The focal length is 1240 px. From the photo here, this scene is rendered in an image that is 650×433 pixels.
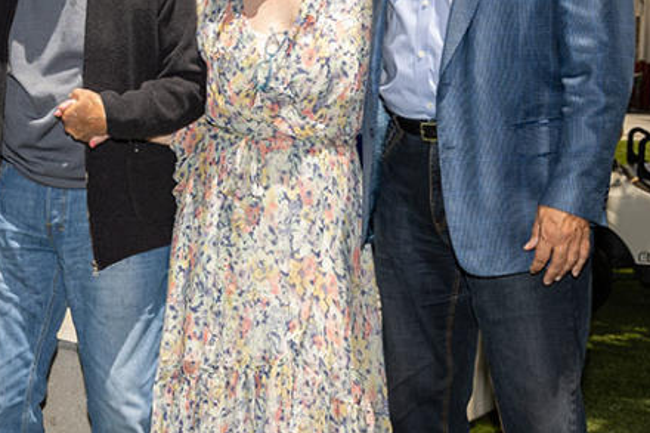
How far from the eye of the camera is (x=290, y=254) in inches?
115

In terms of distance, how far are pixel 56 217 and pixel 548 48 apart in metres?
1.27

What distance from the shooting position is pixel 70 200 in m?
3.11

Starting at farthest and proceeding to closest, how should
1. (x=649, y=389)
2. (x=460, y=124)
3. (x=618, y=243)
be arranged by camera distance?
1. (x=618, y=243)
2. (x=649, y=389)
3. (x=460, y=124)

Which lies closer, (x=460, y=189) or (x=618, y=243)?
(x=460, y=189)

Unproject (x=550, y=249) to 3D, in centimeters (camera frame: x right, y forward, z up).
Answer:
(49, 280, -7)

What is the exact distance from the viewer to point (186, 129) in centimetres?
314

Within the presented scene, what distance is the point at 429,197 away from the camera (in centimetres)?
294

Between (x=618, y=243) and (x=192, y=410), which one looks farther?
(x=618, y=243)

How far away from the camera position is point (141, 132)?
292 centimetres

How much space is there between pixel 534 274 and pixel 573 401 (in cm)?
30

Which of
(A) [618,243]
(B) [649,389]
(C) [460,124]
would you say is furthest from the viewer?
(A) [618,243]

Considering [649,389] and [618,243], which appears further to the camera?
[618,243]

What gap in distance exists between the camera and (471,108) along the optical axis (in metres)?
2.81

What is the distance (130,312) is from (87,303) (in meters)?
0.12

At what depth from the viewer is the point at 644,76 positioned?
34662 mm

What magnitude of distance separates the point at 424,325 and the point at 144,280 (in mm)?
708

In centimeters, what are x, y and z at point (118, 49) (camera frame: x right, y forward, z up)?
(-51, 305, 42)

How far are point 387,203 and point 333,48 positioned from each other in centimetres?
40

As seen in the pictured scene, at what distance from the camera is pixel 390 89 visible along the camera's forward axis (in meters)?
2.96

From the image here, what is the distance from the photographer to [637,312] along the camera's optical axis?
25.8 ft

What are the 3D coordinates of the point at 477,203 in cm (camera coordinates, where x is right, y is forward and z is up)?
(34, 283, 3)

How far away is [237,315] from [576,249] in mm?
788
